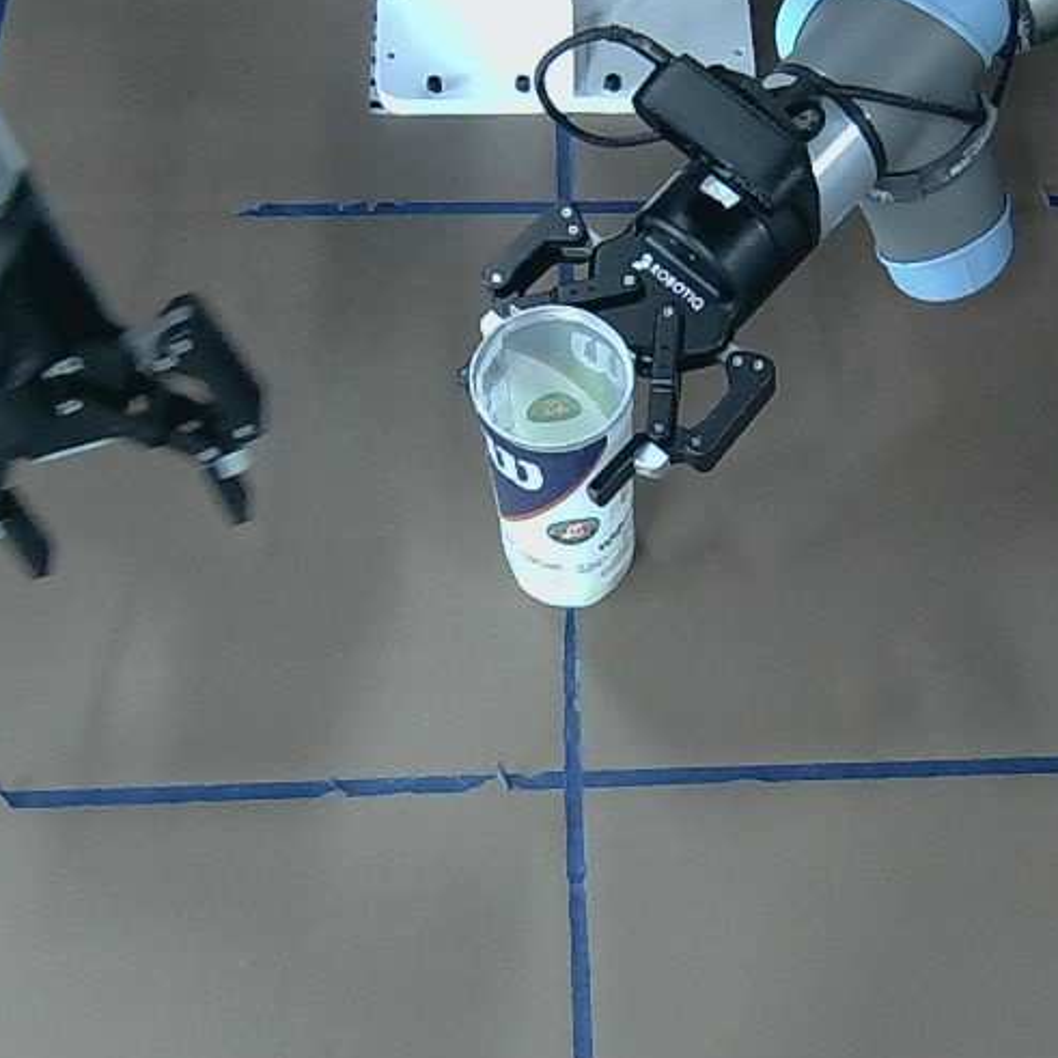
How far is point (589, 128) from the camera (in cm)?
101.9
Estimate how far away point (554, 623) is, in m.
0.875
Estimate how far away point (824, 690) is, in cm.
86.0
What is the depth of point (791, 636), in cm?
87.6
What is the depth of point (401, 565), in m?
0.882
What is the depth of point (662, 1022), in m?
0.780
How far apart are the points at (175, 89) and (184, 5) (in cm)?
7.7
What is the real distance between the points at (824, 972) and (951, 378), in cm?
39.1
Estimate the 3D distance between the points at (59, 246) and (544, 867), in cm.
41.3
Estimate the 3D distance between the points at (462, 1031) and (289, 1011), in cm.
9.1
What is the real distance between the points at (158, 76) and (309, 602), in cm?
41.3
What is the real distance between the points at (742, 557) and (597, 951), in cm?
24.8
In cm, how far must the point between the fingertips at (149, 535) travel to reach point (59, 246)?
14.9
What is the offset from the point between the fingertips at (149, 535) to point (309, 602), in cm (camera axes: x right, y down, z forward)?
1.8, 3.0, 21.4
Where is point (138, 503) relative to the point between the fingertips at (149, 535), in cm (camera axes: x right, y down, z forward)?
-8.8, -3.0, 22.9
